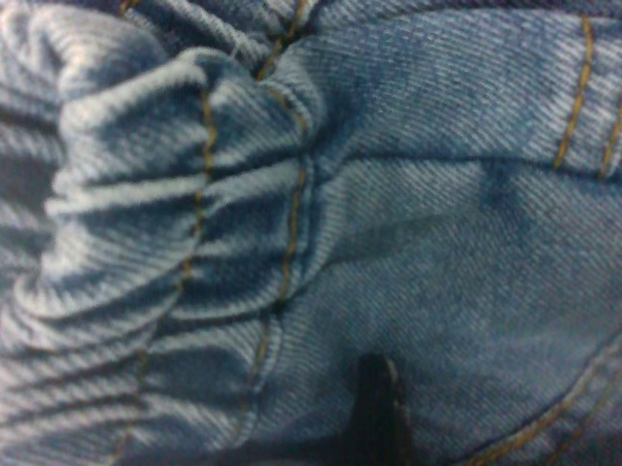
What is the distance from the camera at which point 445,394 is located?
0.126 metres

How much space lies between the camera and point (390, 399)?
10.7cm
